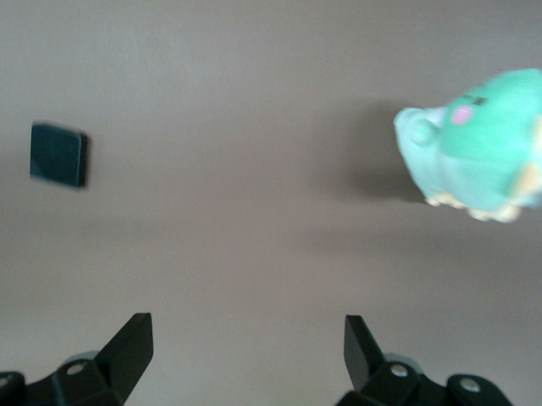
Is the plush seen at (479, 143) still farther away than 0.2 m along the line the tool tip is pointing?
no

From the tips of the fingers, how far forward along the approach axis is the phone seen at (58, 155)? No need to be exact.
The phone seen at (58, 155) is 12 in ahead.

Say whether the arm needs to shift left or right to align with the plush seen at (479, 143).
Right, that's it.

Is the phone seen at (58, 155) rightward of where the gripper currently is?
no

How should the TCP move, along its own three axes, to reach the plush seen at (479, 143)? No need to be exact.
It's 8 in right, 4 in up and 5 in forward in the gripper's frame.

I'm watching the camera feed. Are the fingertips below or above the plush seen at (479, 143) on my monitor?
In the picture, the fingertips are below the plush seen at (479, 143).

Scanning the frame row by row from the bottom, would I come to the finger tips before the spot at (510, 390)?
No.

